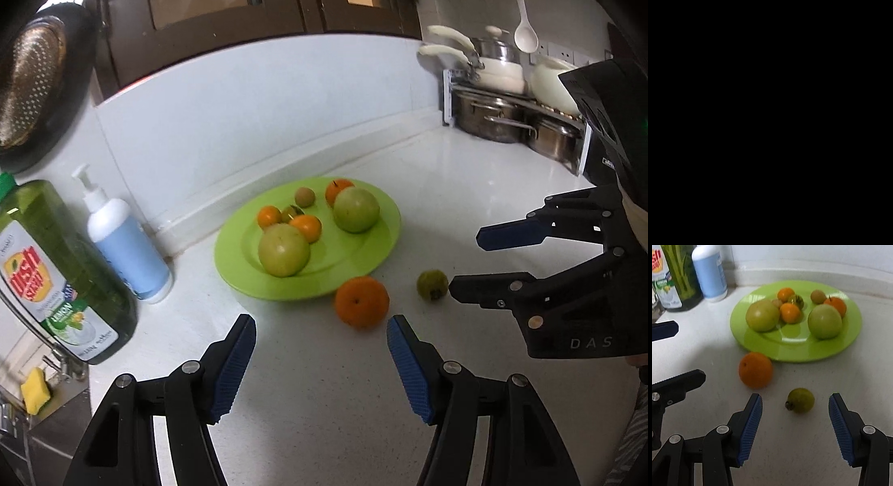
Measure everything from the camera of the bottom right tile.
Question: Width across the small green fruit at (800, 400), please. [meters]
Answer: 0.029 m.

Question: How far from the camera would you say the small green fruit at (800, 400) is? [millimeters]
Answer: 168 mm.

